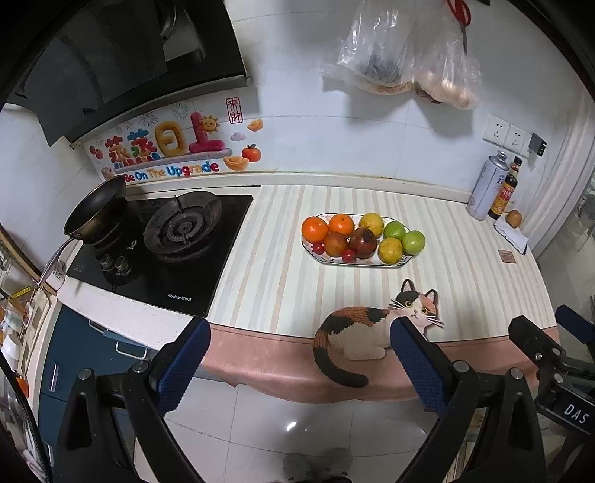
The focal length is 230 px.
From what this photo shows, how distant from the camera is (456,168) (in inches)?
22.03

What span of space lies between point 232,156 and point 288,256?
0.384 m

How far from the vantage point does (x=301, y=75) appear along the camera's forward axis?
1.438 feet

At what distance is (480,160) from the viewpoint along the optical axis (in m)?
0.509

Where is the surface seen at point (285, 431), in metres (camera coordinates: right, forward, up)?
(-0.066, 0.848, -0.866)

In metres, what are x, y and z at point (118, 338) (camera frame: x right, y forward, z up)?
(-0.487, 0.437, -0.233)

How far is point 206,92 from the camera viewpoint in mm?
412

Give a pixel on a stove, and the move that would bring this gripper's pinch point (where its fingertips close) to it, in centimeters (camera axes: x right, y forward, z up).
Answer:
[163,245], offset (-37.2, 41.7, 5.5)

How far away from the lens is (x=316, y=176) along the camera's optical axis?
2.219ft

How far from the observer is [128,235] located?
0.614 metres

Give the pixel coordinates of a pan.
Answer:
(97,206)

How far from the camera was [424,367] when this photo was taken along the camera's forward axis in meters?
0.074

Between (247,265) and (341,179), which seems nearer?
(247,265)

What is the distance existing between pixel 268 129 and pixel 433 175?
523 mm

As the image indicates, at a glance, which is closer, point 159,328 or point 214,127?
point 159,328

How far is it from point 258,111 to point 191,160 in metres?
0.301

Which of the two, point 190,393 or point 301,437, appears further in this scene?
point 190,393

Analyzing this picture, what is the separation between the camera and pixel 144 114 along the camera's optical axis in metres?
0.517

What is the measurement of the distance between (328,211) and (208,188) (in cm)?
43.0
